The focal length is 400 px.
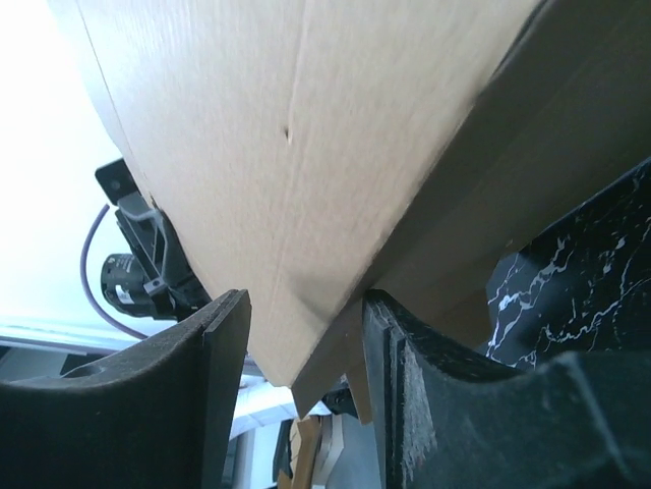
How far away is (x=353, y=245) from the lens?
127 mm

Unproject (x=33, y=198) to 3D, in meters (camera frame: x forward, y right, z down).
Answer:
(0.696, -0.516, -0.088)

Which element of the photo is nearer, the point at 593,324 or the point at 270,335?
the point at 270,335

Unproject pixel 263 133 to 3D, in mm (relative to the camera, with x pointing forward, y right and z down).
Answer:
(134, -21, -38)

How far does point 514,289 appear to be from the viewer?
427 millimetres

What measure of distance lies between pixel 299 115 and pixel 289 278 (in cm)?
8.4

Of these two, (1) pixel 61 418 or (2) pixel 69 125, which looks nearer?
(1) pixel 61 418

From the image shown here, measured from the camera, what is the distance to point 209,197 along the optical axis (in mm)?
207

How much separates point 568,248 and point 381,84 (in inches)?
13.64

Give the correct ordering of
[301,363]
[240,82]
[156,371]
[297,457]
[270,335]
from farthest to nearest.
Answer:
[297,457]
[270,335]
[301,363]
[240,82]
[156,371]

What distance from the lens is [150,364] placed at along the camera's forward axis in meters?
0.08

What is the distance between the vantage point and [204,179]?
199 millimetres

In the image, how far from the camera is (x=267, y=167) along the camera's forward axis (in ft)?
0.47

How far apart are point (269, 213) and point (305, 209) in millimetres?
28

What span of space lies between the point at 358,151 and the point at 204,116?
86mm

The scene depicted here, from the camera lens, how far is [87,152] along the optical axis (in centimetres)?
65.7

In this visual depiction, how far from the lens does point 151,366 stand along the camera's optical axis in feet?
0.25

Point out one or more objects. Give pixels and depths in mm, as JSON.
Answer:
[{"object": "box", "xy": [304, 154], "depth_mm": 123}]
